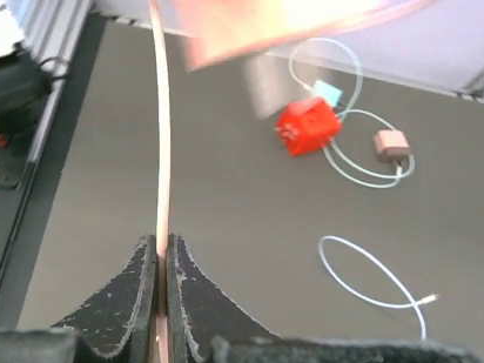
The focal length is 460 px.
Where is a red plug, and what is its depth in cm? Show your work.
Pixel: (309, 122)
Opposite edges: (282, 139), (332, 110)
Size in the image = sqrt((332 - 282)^2 + (139 - 110)^2) = 58 px
True size ≈ 8.1 cm
Depth = focal length * true size / size in the image = 460 * 8.1 / 58 = 64.2 cm
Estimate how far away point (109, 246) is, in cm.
58.3
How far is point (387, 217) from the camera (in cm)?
66.5
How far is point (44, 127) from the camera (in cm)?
64.4
